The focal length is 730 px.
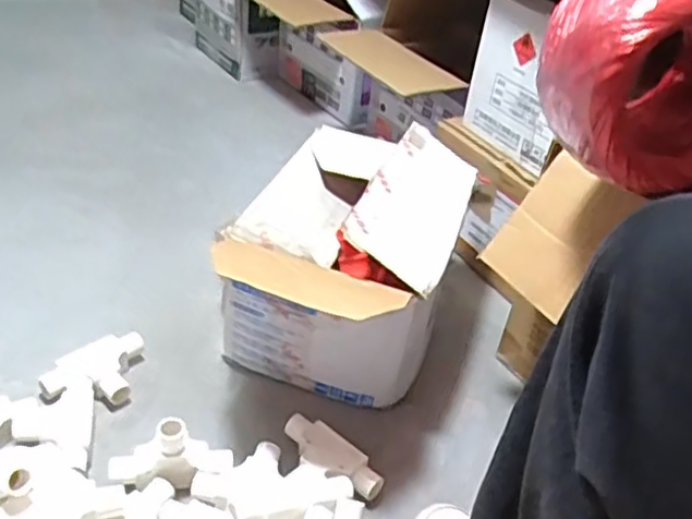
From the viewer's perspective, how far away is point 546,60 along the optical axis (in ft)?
1.766

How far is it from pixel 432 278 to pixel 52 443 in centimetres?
37.9

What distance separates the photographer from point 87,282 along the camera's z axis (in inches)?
34.66

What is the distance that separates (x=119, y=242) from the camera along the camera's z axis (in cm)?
95.9

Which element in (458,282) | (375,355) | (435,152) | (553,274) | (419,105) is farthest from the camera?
(419,105)

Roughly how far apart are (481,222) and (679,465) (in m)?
0.678

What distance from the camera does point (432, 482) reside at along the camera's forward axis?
0.701 m

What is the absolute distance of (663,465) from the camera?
11.19 inches

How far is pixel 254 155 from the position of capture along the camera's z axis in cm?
112.7

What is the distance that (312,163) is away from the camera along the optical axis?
822mm

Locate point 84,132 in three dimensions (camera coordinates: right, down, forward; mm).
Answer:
(-400, -194, 1117)

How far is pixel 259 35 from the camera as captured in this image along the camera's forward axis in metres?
1.253

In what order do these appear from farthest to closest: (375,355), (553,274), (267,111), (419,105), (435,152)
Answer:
(267,111), (419,105), (435,152), (375,355), (553,274)

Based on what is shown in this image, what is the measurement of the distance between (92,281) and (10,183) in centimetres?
23.1

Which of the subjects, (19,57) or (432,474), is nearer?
(432,474)

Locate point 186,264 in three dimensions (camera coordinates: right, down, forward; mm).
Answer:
(-208, 6, 952)

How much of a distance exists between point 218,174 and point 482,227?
1.313 feet

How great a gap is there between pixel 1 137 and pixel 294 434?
2.220ft

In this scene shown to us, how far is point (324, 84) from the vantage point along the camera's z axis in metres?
1.243

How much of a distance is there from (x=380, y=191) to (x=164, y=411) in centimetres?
31.5

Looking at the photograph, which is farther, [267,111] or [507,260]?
[267,111]

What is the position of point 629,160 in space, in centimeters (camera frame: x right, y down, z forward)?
(19.9, -6.9, 51.2)

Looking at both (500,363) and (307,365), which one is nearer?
(307,365)
